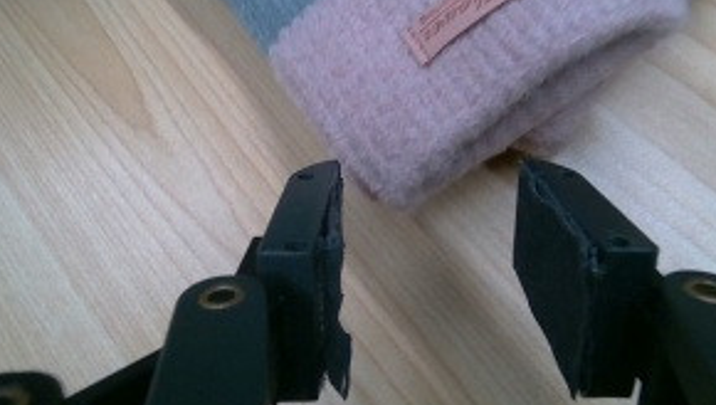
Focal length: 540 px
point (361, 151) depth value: 11.6 centimeters.
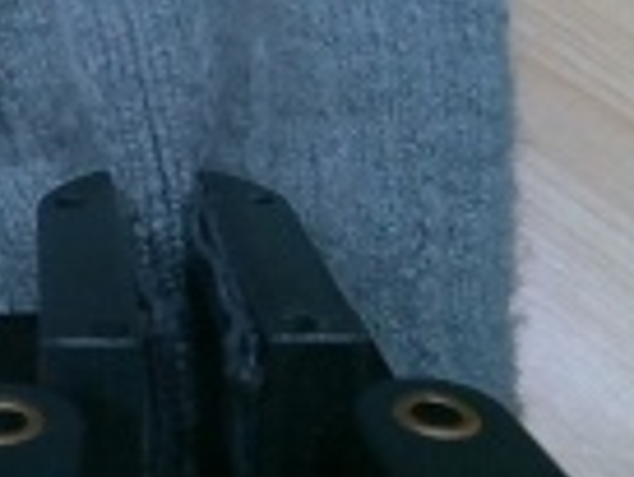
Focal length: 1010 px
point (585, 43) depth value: 22.3 centimeters.
